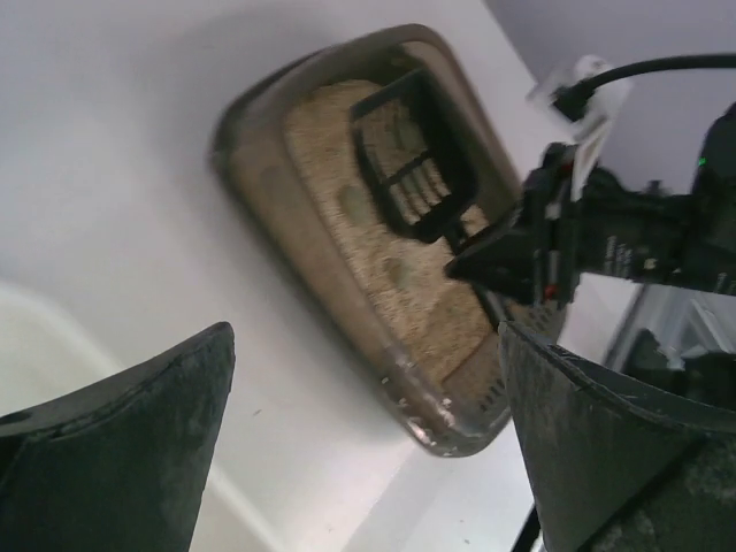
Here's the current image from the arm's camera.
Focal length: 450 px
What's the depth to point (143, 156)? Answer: About 34.8 cm
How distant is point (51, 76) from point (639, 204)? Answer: About 41.4 cm
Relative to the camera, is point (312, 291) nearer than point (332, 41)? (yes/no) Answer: Yes
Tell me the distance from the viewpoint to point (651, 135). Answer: About 68.0 cm
